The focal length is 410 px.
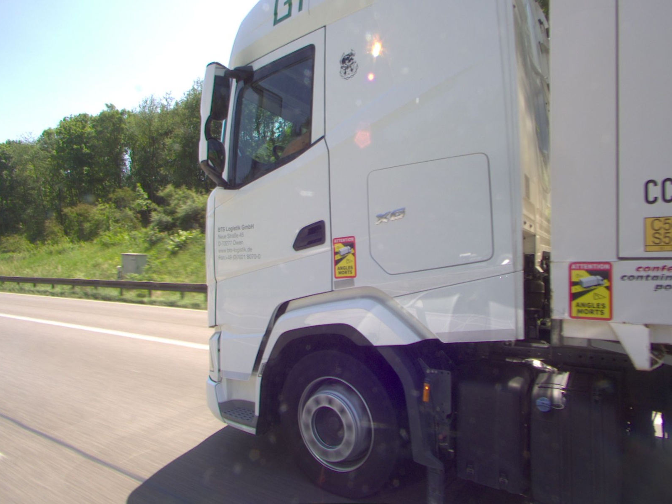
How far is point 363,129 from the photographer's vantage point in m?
2.58

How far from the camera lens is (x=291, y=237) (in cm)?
285

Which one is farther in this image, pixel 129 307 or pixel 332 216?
pixel 129 307

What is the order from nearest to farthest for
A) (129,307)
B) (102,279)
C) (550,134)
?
(550,134) → (129,307) → (102,279)

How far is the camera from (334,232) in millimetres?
2636

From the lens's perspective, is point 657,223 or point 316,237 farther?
point 316,237

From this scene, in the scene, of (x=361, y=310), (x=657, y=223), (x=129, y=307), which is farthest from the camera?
(x=129, y=307)

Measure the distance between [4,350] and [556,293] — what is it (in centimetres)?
853

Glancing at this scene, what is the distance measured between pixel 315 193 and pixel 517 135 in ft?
4.14

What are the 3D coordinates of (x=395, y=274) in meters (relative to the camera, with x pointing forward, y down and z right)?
(2.41, 0.13, 0.35)

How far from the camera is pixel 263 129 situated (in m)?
2.57

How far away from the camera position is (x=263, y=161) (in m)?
2.93

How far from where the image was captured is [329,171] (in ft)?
8.80

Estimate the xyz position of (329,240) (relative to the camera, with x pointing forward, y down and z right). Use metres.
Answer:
(2.68, -0.07, -0.04)

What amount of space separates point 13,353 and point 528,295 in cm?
801

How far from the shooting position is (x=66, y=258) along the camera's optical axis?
87.1 ft

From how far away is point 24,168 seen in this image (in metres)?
79.2

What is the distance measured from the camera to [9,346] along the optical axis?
7.39 metres

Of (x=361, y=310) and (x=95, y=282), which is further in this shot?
(x=95, y=282)

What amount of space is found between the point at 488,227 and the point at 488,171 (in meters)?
0.28

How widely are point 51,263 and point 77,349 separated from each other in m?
24.0

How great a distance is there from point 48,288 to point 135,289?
186 inches

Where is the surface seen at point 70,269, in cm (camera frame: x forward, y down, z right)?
(2381, 95, -1509)
